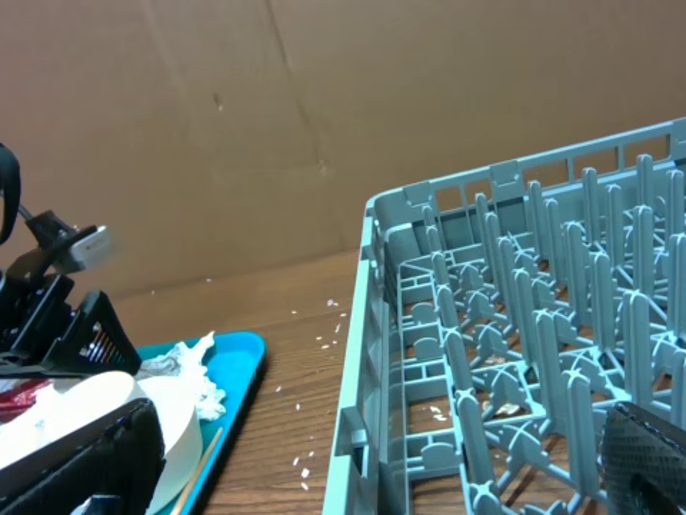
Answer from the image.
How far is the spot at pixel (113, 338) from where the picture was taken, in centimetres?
39.5

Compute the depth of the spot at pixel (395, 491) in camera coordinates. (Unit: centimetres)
24.1

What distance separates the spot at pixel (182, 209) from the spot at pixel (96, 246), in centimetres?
25.8

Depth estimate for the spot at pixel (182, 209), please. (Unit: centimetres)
67.0

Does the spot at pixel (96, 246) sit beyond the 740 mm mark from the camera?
no

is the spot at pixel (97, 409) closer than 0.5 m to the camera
yes

